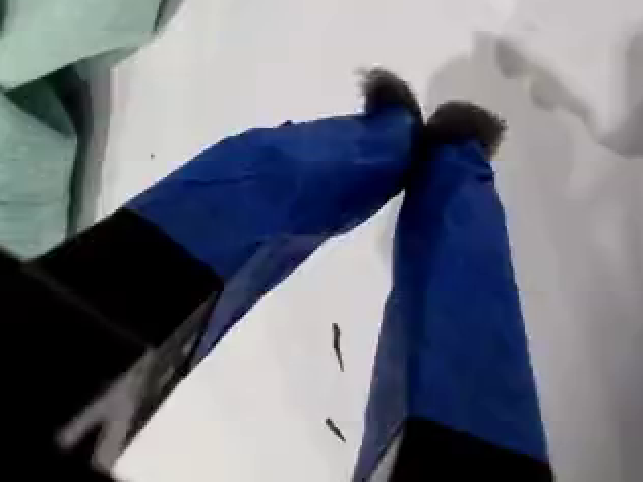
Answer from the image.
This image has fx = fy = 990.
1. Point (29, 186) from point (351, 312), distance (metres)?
0.11 m
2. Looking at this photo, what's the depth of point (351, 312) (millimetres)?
226 mm
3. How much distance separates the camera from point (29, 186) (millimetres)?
281 mm
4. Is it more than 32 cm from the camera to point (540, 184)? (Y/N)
N
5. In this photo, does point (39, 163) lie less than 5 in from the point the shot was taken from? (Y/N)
N
